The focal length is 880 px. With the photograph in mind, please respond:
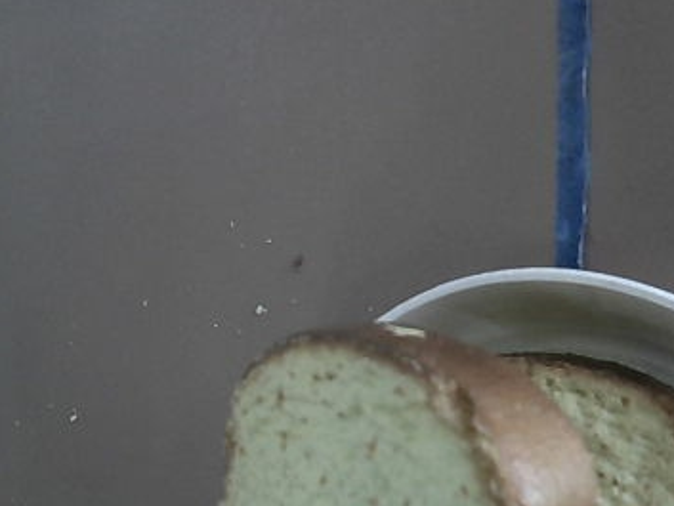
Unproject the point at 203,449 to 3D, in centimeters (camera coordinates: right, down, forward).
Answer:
(-5.0, 7.4, 33.6)

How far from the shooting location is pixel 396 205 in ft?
0.92

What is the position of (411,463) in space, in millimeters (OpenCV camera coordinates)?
(11, 31, 129)

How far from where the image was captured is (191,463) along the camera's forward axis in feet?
1.12

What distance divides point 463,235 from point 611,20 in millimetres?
73

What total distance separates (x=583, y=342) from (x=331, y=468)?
0.11 m

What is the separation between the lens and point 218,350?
33.4cm

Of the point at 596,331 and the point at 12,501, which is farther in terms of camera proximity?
the point at 12,501

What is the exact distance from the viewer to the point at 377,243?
0.28 m

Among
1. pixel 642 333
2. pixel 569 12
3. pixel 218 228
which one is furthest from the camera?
pixel 218 228

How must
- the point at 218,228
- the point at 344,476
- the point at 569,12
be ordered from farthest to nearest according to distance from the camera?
the point at 218,228 > the point at 569,12 > the point at 344,476

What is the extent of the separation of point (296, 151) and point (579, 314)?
0.13 metres

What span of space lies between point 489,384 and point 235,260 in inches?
8.19

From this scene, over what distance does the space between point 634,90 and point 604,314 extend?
60mm

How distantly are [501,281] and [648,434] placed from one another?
2.33 inches

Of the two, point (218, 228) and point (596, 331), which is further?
point (218, 228)

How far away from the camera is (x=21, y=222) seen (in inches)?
17.20

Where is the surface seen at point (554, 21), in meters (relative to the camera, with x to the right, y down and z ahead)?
(0.060, -0.064, 0.246)

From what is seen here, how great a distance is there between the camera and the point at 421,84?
0.909ft

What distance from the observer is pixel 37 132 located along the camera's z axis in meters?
0.43

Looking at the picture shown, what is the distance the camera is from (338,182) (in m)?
0.30

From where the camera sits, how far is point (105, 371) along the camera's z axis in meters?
0.38

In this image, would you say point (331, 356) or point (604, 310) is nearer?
point (331, 356)
